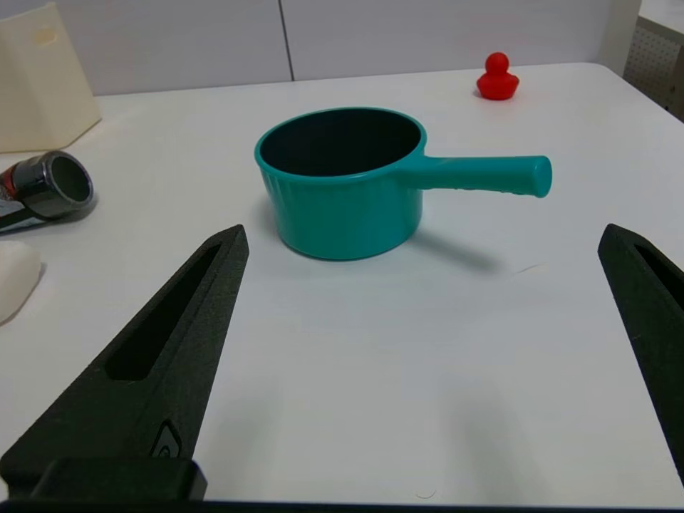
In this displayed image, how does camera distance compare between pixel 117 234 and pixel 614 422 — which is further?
pixel 117 234

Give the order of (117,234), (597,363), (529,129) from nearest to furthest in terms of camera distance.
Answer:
1. (597,363)
2. (117,234)
3. (529,129)

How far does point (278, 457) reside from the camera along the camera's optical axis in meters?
0.20

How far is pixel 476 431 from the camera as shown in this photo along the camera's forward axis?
19.9 cm

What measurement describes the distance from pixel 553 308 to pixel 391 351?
0.09 m

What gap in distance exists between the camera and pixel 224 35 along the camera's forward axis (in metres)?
0.59

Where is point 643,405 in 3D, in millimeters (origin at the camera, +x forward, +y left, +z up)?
(196, -136, -67)

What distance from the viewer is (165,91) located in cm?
64.4

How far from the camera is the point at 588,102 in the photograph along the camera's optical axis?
475 mm

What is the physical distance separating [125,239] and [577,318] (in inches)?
12.42

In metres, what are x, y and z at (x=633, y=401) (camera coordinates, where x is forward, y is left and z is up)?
(0.198, -0.133, -0.066)

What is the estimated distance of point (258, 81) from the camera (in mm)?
629

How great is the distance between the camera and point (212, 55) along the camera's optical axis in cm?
61.3

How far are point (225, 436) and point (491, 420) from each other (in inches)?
4.75

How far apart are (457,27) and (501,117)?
0.582ft

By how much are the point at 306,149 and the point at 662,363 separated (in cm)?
30.0

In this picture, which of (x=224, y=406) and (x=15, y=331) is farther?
(x=15, y=331)

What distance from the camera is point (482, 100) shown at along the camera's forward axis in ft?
1.67

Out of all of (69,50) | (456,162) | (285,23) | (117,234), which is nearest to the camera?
(456,162)

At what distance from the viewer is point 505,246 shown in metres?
0.30

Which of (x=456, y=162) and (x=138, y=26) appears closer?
(x=456, y=162)

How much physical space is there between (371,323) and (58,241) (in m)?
0.26

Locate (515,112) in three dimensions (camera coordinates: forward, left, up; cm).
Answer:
(47.1, -18.2, 15.1)
